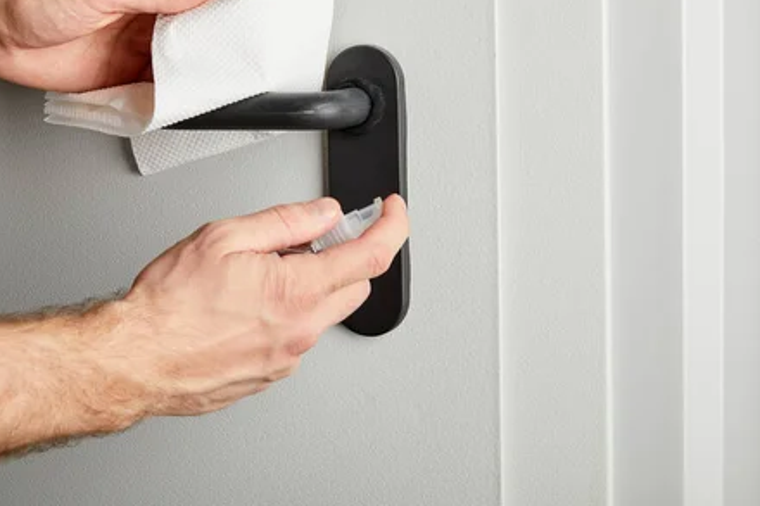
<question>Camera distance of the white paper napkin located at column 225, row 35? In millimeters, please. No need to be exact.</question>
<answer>approximately 1118 mm</answer>
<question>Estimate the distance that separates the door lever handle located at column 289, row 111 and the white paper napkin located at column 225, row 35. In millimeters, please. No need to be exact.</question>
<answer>approximately 61 mm</answer>
